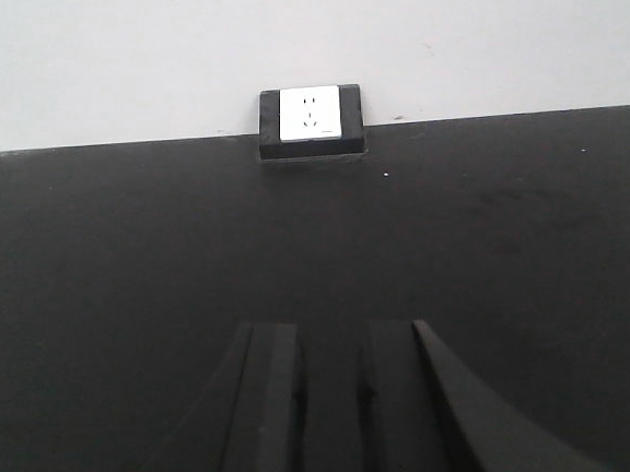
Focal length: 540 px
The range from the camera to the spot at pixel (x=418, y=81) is 30.4 in.
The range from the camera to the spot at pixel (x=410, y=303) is 19.8 in.
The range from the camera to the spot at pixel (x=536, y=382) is 16.5 in.
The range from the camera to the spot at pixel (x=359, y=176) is 27.4 in.
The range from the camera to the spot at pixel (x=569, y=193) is 24.3 in.
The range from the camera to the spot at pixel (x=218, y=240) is 24.1 in.
